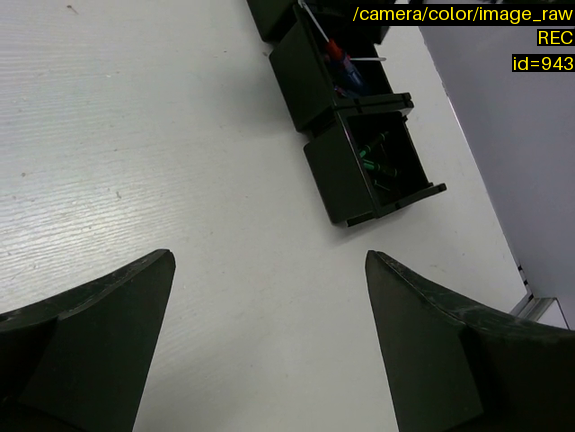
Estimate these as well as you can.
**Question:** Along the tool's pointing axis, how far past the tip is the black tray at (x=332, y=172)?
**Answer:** 20.9 centimeters.

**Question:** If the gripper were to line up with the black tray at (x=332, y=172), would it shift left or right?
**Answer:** Right.

